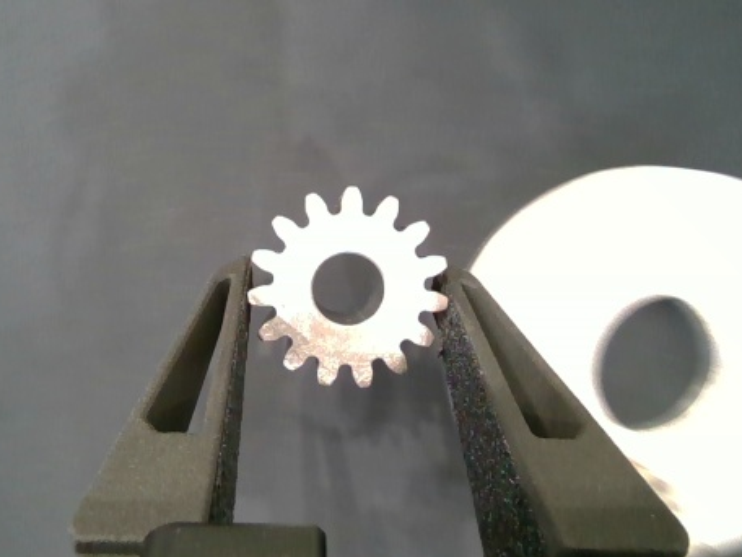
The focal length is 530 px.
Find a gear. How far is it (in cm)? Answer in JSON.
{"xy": [339, 233], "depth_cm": 11.0}
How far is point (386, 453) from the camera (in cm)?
20.1
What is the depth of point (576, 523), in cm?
6.6
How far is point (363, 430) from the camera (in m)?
0.20
